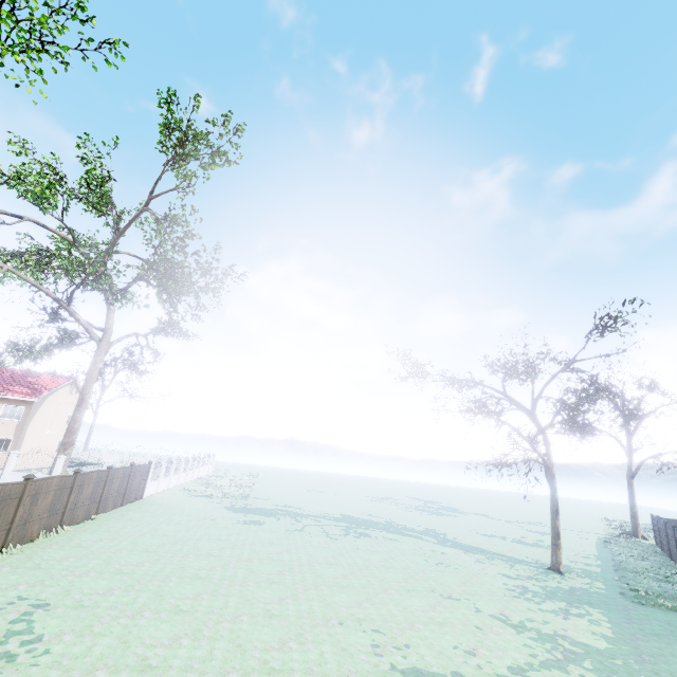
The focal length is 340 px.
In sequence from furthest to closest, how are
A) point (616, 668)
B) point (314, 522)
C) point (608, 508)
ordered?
point (608, 508) → point (314, 522) → point (616, 668)

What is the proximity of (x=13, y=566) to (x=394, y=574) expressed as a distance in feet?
44.4

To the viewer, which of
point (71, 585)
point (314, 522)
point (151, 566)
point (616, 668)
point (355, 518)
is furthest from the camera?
point (355, 518)

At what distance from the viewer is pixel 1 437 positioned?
32500 mm

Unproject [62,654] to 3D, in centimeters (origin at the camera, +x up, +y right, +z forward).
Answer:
(-658, -575, 706)

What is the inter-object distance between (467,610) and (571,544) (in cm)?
2141

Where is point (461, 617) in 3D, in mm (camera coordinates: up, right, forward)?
(-9006, 3982, 10938)

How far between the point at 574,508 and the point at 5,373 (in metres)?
88.4

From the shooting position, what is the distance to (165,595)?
400 inches

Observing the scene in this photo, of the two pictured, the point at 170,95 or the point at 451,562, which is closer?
the point at 451,562

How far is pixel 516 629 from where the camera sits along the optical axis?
10484 millimetres

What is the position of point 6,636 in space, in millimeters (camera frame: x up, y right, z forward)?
(-6539, -7283, 7434)

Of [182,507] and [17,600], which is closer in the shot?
[17,600]

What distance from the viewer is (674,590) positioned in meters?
16.6

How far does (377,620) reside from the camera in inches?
397

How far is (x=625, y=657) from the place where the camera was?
9.55m

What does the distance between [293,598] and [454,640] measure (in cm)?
492

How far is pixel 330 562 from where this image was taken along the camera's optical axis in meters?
15.0

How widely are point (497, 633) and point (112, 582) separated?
11.9 m

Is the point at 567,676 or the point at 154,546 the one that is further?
the point at 154,546

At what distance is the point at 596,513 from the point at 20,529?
73714 millimetres

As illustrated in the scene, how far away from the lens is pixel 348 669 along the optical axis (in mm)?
7633

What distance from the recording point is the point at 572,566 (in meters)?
19.5
